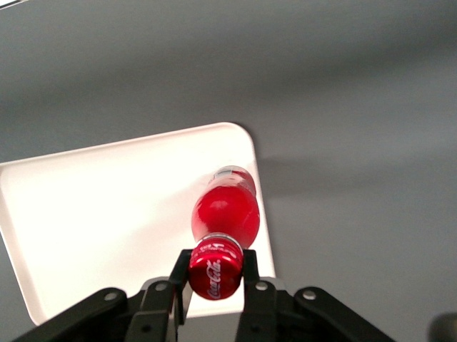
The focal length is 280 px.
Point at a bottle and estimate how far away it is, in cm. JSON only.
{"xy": [226, 216], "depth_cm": 16.5}
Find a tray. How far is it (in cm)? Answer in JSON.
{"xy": [96, 217], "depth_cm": 37.6}
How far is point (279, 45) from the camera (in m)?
0.325
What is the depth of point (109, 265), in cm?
38.9
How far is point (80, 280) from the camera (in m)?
0.397
